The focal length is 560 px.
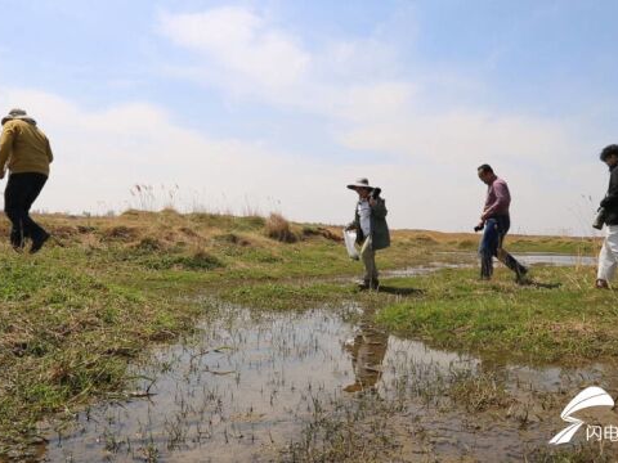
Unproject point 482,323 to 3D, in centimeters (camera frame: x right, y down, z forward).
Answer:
(192, 102, 638)

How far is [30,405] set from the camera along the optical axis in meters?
3.44

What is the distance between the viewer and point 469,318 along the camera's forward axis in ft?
21.9

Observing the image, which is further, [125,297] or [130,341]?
[125,297]

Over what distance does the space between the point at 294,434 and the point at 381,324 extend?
12.1 ft

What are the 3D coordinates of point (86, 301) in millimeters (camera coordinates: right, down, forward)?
(-2458, 778, 6057)

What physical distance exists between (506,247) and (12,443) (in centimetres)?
2914

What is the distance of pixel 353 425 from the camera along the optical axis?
3421mm

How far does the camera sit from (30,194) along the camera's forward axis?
865cm

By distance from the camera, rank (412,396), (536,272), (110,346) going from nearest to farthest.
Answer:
1. (412,396)
2. (110,346)
3. (536,272)

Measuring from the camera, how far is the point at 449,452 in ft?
10.1

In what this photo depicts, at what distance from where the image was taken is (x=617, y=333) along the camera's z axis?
5.88m

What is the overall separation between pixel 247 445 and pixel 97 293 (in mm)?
4164

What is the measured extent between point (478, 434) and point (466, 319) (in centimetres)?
335

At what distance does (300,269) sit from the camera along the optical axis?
13.1 metres

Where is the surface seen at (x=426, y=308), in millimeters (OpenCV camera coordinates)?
(1455, 953, 7085)

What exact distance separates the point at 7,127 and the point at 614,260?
9.21 m

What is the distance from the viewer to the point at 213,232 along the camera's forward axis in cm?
1642

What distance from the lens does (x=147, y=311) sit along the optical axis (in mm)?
6318

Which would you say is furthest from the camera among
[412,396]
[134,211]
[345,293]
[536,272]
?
[134,211]

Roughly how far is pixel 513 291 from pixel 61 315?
680 cm

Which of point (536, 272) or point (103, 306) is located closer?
point (103, 306)

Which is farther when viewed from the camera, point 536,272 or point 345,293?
point 536,272
